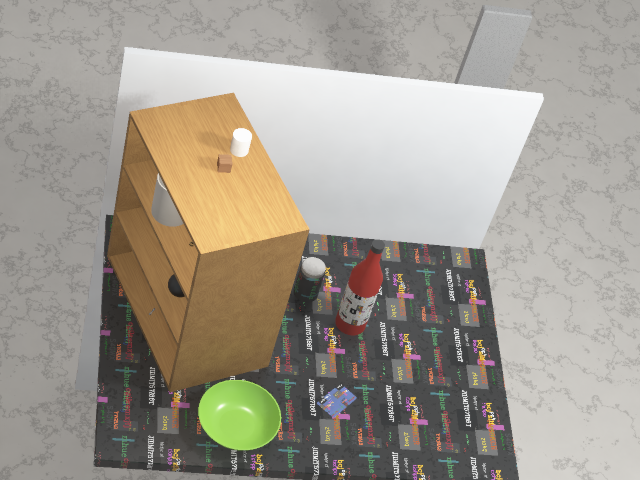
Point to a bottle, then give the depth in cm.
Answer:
(361, 292), 370.6 cm

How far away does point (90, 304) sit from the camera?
428.3cm

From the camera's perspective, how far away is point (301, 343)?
378.4 cm

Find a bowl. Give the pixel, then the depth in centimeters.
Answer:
(239, 415), 361.2 centimeters

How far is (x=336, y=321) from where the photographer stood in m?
3.837

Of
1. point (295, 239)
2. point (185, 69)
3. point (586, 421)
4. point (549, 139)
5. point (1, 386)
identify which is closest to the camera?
point (295, 239)

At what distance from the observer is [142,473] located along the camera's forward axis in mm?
4450

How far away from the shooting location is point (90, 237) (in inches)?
195.16

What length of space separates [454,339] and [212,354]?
0.653 meters

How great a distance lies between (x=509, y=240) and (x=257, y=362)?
5.981 ft

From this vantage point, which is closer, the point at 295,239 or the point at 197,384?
the point at 295,239

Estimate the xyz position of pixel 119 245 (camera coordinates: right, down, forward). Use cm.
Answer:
(-48.1, 1.3, 380.6)

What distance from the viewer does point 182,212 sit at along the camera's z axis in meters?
3.306

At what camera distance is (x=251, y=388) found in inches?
142.80

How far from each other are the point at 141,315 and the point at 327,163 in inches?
23.44

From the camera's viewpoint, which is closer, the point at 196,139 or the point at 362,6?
the point at 196,139

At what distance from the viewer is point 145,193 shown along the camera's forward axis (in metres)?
3.538

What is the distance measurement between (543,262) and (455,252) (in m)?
1.268

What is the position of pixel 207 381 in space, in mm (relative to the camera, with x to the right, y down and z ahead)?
(-259, 326, 3653)
